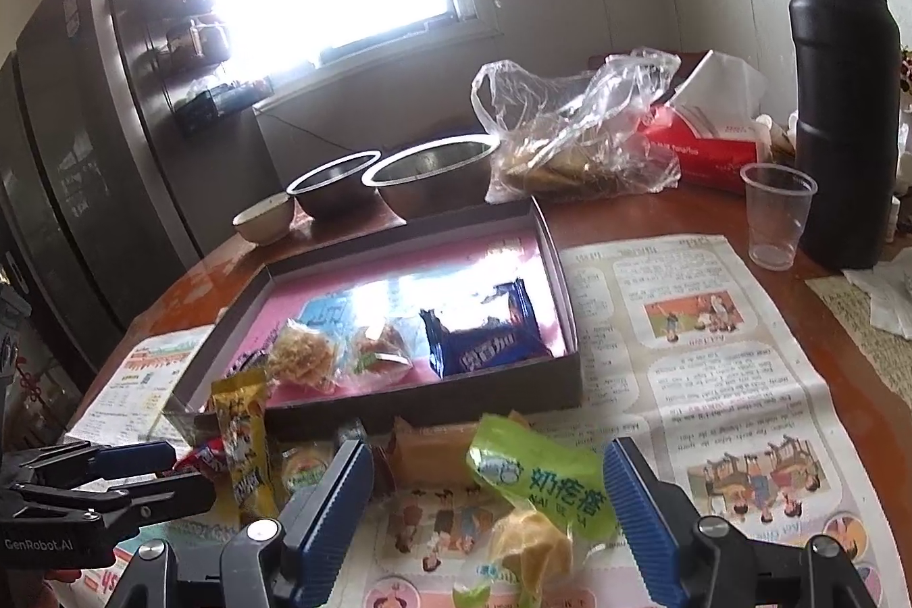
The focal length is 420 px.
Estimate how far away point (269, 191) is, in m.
1.264
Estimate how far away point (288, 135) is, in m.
1.246
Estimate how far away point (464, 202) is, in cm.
45.9
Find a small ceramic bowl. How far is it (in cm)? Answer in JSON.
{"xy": [265, 222], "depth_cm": 55.5}
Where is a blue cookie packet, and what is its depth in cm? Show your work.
Pixel: (482, 332)
Edges: (430, 350), (535, 316)
Size in the image = √((535 − 430)² + (350 − 316)²) = 110 px
Physical size ≈ 6.7 cm
Depth = focal length × physical size / size in the image = 420 × 6.7 / 110 = 25.6 cm
